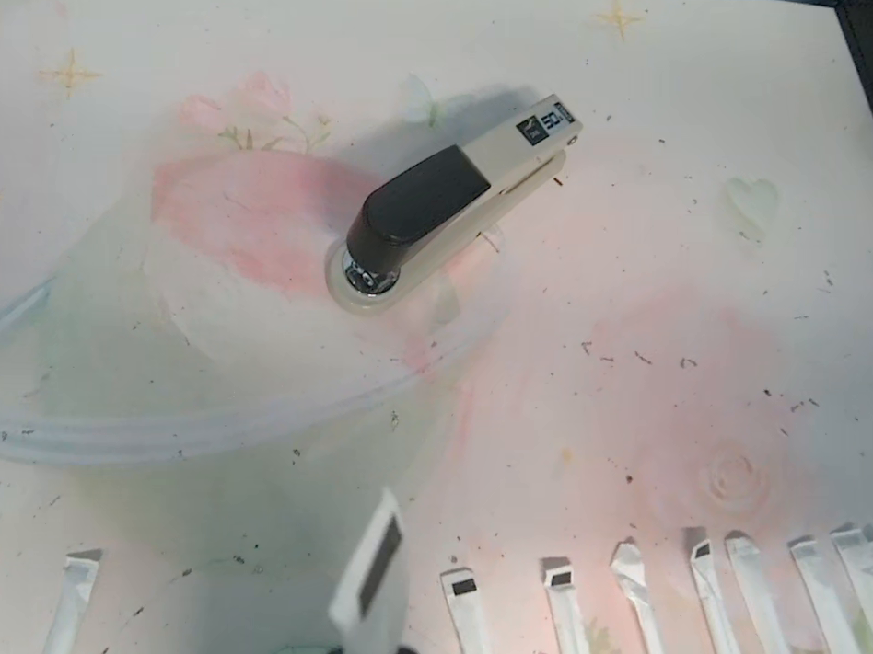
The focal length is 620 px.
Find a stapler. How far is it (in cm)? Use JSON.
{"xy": [432, 210], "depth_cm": 26.1}
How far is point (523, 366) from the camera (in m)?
0.306
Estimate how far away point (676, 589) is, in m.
0.284
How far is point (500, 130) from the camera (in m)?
0.294
